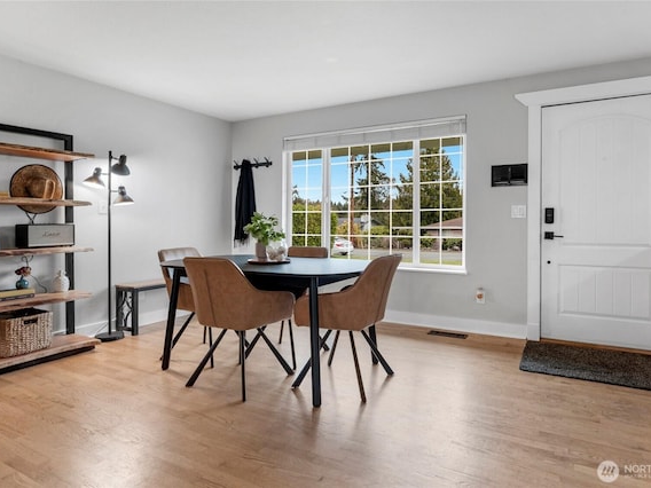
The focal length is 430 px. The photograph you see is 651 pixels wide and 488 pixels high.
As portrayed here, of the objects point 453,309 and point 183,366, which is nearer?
point 183,366

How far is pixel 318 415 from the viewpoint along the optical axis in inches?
91.3

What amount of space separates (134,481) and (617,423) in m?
2.34

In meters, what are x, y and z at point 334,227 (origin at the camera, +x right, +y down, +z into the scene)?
(0.10, -0.19, 4.98)

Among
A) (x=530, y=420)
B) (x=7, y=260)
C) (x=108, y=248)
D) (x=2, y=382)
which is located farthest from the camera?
(x=108, y=248)

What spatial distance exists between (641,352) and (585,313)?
1.58ft

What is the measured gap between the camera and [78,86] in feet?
12.9

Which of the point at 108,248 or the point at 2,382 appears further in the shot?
the point at 108,248

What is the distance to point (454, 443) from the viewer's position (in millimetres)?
1999

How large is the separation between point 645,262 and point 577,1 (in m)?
2.14

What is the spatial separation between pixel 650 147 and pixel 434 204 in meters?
1.83

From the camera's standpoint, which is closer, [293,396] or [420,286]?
[293,396]

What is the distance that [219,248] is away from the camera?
18.2ft

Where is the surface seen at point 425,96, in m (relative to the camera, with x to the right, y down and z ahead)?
(1.01, -1.49, 4.27)

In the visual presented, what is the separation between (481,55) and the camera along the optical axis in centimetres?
334

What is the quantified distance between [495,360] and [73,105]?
4229mm

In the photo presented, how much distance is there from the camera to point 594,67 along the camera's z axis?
139 inches

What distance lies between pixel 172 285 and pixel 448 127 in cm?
293

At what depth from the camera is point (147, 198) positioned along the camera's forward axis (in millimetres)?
4580

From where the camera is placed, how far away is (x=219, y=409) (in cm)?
242

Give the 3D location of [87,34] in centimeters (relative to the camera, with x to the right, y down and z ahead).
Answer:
(-168, -148, 305)

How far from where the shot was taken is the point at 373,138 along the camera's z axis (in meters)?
4.56

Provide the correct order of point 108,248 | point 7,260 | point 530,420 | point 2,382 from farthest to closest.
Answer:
point 108,248
point 7,260
point 2,382
point 530,420
